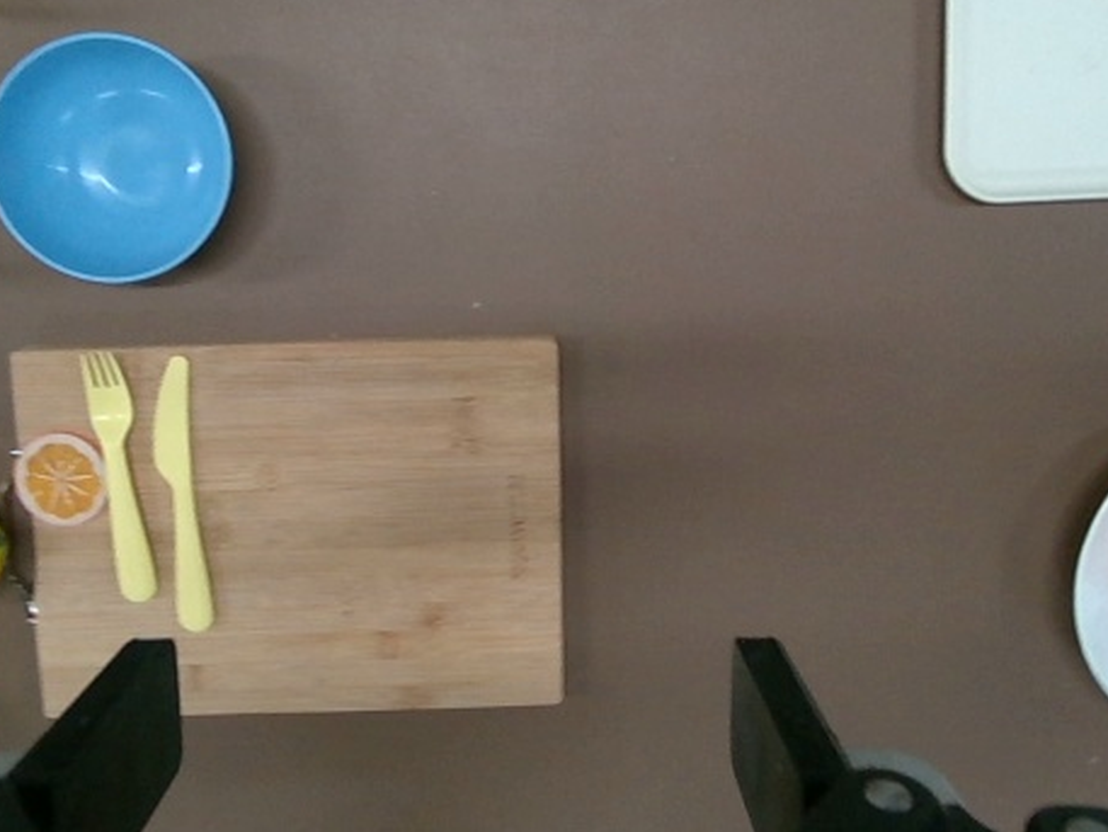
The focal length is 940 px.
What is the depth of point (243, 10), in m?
0.550
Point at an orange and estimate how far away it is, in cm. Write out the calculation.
Location: (59, 474)
Endpoints: (60, 435), (60, 525)
Apparent span = 525 - 435 = 90 px
Actual span: about 5.6 cm
Distance from the camera = focal length * actual span / apparent span = 940 * 5.6 / 90 = 58.5 cm
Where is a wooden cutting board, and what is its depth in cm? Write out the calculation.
Location: (377, 476)
Endpoints: (37, 533), (558, 521)
Apparent span = sqrt((558 - 37)^2 + (533 - 521)^2) = 521 px
Actual span: about 32.2 cm
Distance from the camera = focal length * actual span / apparent span = 940 * 32.2 / 521 = 58.1 cm
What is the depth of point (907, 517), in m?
0.600
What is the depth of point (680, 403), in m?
0.587
